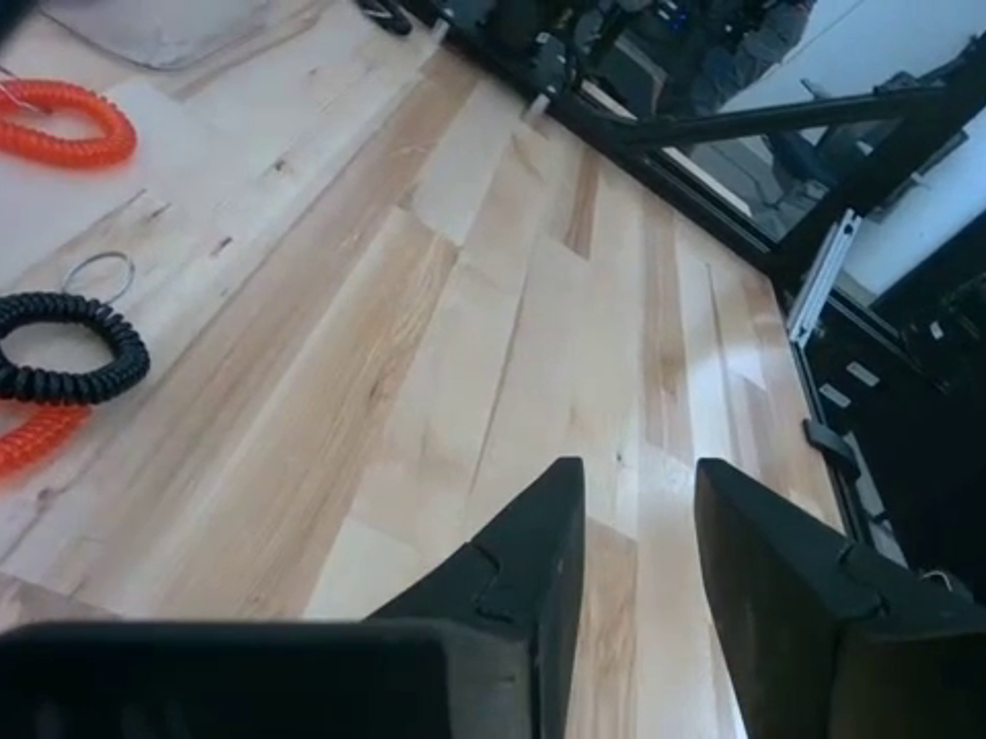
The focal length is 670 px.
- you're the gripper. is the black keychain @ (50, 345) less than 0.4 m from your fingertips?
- yep
